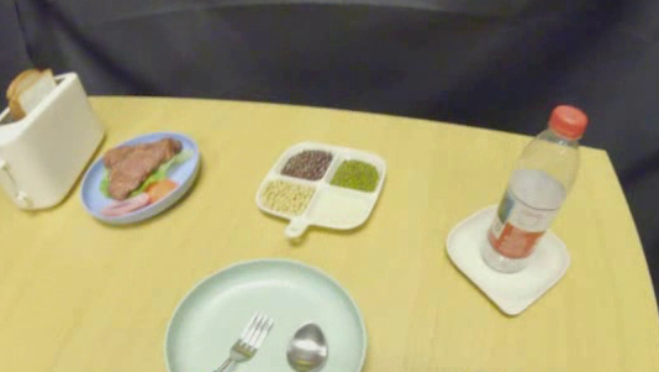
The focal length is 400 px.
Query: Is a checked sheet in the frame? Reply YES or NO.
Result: NO
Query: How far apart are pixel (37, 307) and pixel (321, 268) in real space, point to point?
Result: Close to 15.3 inches.
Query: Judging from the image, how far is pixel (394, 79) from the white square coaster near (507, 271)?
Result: The distance is about 19.0 inches.
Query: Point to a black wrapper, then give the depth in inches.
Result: This image doesn't seem to have a black wrapper in it.
